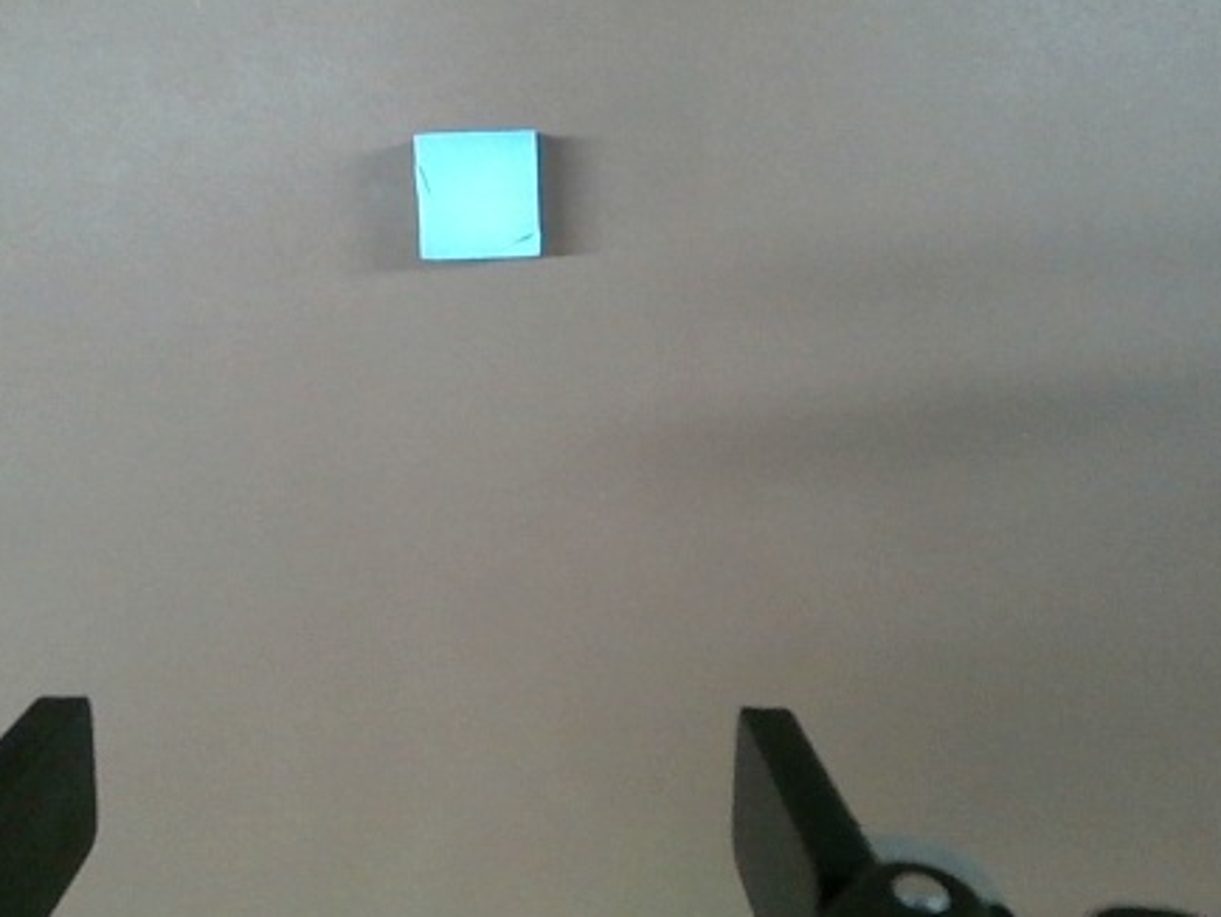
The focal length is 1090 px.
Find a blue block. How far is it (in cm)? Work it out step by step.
Position in the image: (471, 175)
Endpoints: (476, 134), (480, 258)
Span in the image = √((480 − 476)² + (258 − 134)²) = 124 px
True span ≈ 6.0 cm
Distance = focal length × true span ÷ span in the image = 1090 × 6.0 ÷ 124 = 52.7 cm
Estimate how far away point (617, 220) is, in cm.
58.4
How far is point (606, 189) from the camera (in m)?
0.58
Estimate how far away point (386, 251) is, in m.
0.59
